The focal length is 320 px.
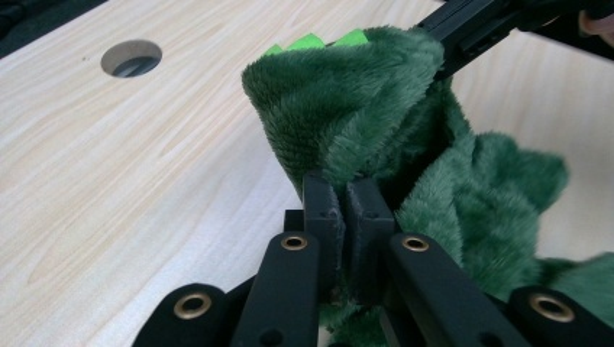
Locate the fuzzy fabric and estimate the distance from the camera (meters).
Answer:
(377, 123), 0.093 meters

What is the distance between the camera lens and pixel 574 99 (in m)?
0.271

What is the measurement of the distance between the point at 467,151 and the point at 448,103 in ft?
0.084

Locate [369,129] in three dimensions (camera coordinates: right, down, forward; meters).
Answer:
(0.019, -0.013, 0.093)

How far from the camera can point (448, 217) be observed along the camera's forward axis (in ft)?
0.366

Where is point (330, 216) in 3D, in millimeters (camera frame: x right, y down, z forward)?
(6, 11, 79)

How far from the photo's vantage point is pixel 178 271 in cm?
17.8

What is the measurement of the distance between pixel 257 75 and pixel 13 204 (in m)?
0.194

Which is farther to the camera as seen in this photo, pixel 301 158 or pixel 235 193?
pixel 235 193

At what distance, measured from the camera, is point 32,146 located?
21.6 cm

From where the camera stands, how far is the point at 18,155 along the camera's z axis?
0.695 ft

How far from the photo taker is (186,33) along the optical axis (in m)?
0.288

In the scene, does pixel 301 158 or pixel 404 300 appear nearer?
pixel 404 300

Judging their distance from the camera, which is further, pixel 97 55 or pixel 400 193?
pixel 97 55

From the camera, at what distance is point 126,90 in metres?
0.248

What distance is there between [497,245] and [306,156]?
0.280ft

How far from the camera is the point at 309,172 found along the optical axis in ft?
0.328

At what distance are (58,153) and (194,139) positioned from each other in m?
0.091
